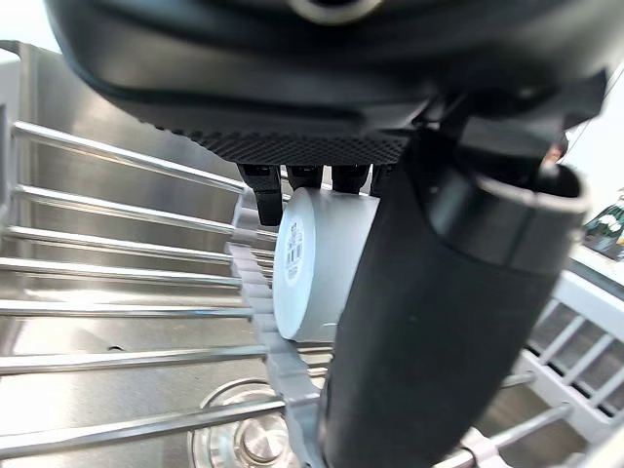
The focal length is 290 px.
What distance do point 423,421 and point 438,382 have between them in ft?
0.040

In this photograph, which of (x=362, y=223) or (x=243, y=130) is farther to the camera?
(x=362, y=223)

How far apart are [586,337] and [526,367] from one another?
48 millimetres

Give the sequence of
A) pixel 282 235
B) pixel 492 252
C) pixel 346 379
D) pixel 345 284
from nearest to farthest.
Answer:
pixel 492 252
pixel 346 379
pixel 345 284
pixel 282 235

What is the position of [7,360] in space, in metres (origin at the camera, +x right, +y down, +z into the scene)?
(-0.091, 0.032, 0.081)

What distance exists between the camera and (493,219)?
46 millimetres

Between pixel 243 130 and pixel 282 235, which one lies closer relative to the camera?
pixel 243 130

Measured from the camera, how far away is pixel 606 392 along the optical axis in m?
0.195

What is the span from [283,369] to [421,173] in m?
0.107

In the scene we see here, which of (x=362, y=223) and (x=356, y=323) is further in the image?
(x=362, y=223)

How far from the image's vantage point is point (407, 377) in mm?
61

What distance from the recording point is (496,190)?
0.146ft

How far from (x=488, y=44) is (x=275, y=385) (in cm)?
12.7

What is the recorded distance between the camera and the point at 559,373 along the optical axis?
0.218 metres

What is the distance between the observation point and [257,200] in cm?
15.0

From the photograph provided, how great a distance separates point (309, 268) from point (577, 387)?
0.236m

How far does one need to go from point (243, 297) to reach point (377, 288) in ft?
0.420

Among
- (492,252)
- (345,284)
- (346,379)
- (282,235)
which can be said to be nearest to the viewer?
(492,252)

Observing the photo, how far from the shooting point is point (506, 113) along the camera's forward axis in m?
0.045

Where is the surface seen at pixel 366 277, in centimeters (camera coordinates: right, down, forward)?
(0.9, 0.6, 6.3)

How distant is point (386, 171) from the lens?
11.8 cm

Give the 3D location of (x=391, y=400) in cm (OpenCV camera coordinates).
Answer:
(1.5, 3.4, 6.5)

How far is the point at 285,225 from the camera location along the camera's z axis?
0.140 meters
